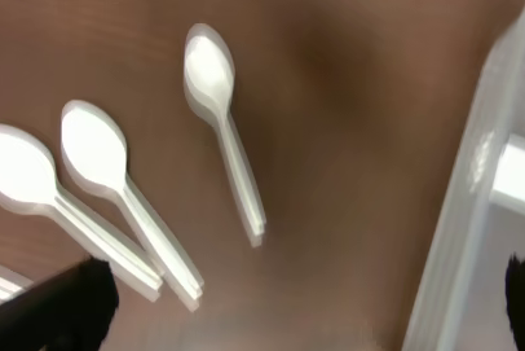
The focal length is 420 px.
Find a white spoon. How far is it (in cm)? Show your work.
Location: (93, 145)
Opposite edges: (68, 102), (162, 275)
Span in pixels = √((162 − 68)² + (275 − 102)²) = 197 px
True span ≈ 15.5 cm
Distance from the camera = focal length × true span ÷ span in pixels = 420 × 15.5 ÷ 197 = 33.0 cm
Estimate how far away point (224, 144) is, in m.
0.341
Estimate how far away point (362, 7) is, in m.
0.395
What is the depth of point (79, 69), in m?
0.344
